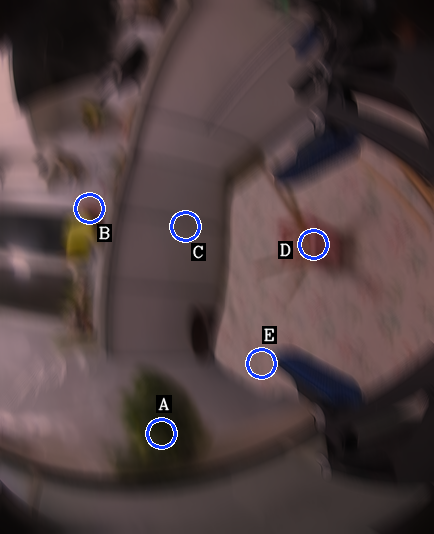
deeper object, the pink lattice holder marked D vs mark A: the pink lattice holder marked D
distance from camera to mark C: 1185 millimeters
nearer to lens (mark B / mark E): mark E
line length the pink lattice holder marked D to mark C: 977 millimeters
